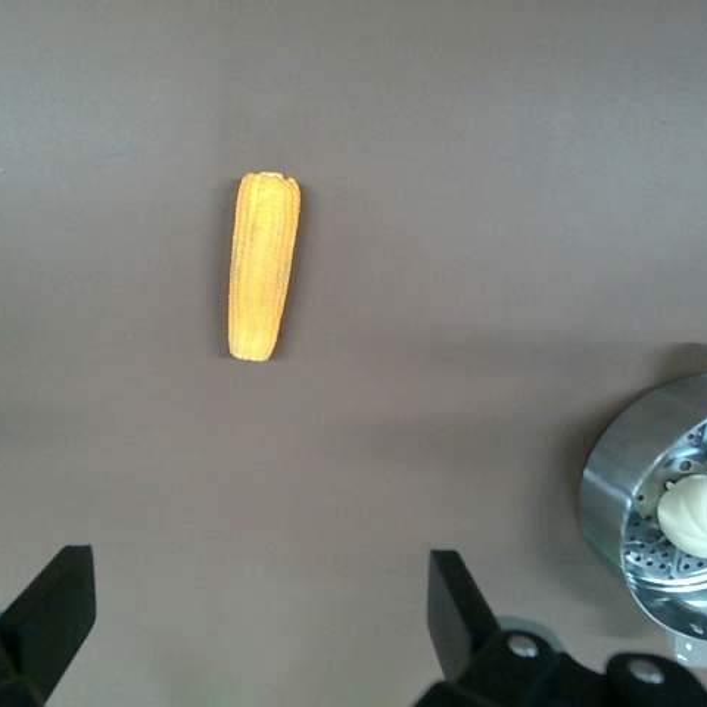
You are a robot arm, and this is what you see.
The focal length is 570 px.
Which side of centre, left or right, is the only one the steamer basket at (617, 486) is present in?
Right
Panning which way, left or right, would bring the steamer basket at (617, 486) through the centre of the view before it exits?
Right
